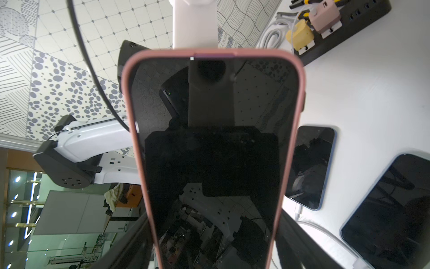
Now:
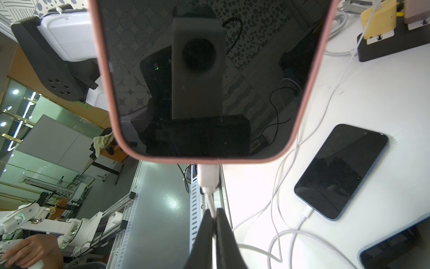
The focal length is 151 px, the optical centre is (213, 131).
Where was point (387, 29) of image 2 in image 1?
[309, 40]
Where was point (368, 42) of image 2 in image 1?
[300, 53]
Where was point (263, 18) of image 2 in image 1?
moved
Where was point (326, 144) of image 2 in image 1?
[295, 146]
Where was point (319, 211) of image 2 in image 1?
[306, 206]
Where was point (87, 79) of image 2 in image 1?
[91, 167]
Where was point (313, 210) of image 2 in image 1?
[302, 206]
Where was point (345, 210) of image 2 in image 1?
[324, 195]
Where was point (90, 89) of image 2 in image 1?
[96, 173]
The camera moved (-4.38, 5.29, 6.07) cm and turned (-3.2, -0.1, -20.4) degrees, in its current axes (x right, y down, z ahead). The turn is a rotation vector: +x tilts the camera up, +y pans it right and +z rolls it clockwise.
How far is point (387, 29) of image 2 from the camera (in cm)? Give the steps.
Same point in image 1: (309, 40)
Lens distortion: small, but non-square pixels can throw off triangulation
Depth by eye ≈ 28.1 cm
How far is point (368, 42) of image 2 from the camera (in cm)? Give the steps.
Same point in image 1: (300, 53)
Lens distortion: small, but non-square pixels can throw off triangulation
Depth by eye ≈ 29.9 cm
